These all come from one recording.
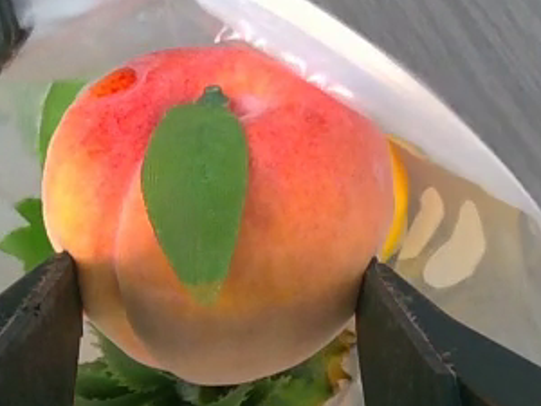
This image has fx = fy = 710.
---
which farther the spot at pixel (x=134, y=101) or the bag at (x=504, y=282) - the bag at (x=504, y=282)
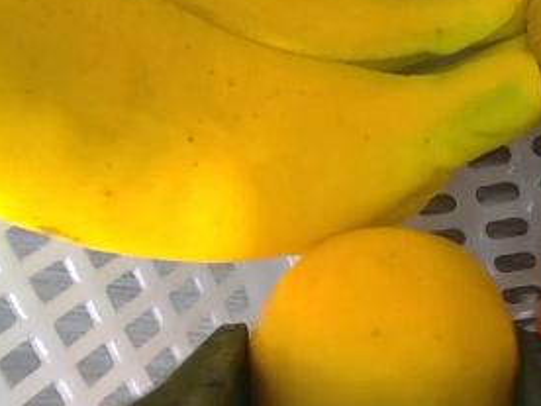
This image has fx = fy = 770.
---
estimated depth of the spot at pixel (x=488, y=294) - 12 cm
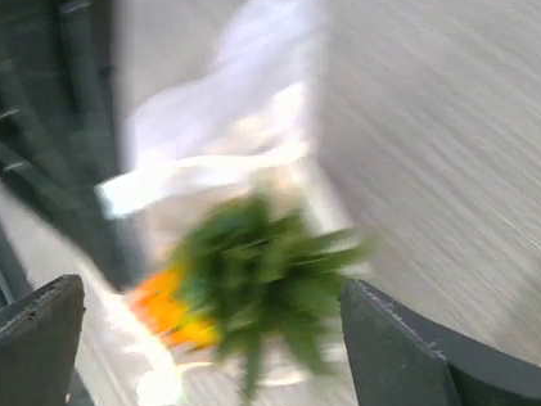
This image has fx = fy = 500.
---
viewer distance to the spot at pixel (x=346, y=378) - 42 cm
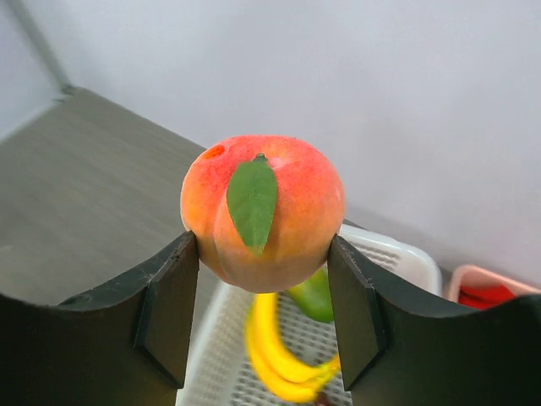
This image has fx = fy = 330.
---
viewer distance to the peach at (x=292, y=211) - 12 cm
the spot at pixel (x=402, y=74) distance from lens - 36 cm
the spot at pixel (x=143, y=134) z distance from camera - 73 cm
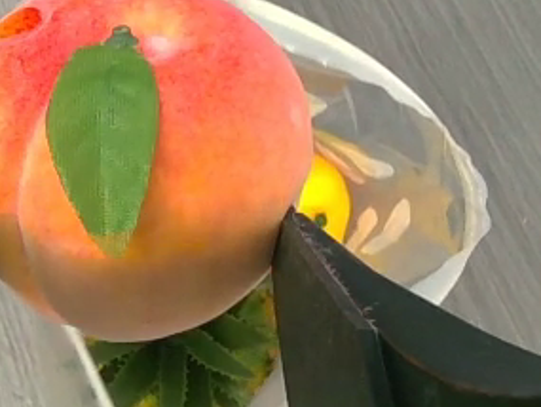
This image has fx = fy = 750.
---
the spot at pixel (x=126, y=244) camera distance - 11 cm
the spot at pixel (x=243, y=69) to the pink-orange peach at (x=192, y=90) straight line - 1 cm
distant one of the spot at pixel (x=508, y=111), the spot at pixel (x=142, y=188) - the spot at pixel (x=508, y=111)
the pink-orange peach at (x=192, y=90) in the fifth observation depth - 12 cm
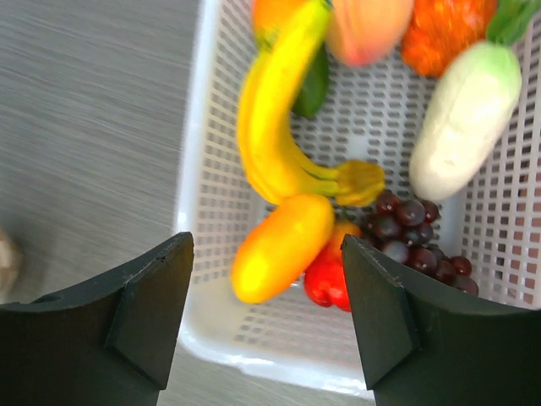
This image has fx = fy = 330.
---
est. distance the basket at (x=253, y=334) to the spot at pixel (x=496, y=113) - 24 cm
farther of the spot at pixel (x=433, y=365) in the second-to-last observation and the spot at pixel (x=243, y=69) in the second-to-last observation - the spot at pixel (x=243, y=69) in the second-to-last observation
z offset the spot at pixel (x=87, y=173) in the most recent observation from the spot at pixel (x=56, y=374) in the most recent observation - 32 cm
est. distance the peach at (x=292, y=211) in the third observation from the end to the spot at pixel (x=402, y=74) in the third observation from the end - 31 cm
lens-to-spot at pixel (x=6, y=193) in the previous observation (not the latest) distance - 12 cm
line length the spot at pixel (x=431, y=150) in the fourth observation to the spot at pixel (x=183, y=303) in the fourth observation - 39 cm
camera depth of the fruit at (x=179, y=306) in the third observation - 24 cm
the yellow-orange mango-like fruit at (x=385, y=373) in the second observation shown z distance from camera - 11 cm
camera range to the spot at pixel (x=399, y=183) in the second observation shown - 14 cm
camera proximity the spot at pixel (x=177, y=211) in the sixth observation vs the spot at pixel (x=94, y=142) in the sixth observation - the spot at pixel (x=177, y=211) in the sixth observation
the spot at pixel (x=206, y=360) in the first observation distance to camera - 13 cm
